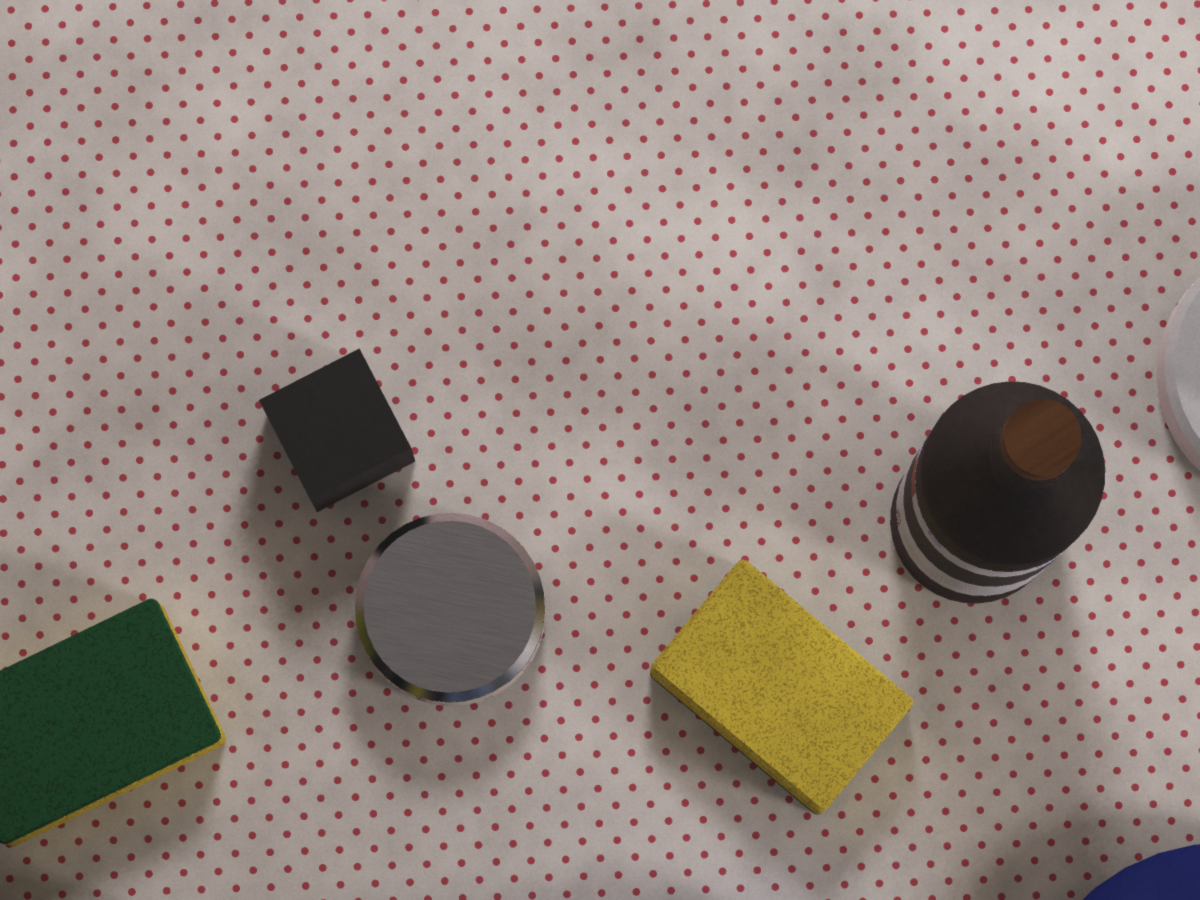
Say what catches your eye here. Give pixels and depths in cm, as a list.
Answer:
- block (338, 430): 194.1 cm

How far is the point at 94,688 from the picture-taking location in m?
1.94

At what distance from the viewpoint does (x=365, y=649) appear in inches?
76.71

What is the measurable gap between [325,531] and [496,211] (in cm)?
16.7

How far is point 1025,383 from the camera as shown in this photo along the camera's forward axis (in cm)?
180.6

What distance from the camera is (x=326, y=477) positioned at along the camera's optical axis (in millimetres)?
1938

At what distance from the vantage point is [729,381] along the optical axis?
2.00m

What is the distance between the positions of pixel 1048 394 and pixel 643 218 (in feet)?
0.91

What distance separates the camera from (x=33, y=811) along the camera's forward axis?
1.94m

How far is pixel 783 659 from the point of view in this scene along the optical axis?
1945mm

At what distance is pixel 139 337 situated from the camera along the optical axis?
1997 mm

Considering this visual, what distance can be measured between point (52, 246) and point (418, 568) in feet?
0.76

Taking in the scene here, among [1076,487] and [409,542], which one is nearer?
[1076,487]

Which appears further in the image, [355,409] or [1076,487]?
[355,409]

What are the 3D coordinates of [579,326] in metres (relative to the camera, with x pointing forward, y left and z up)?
(1.998, 0.009, 0.057)

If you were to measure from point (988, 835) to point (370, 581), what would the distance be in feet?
0.99

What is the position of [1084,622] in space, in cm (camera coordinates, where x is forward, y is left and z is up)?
(198.3, -22.0, -7.8)
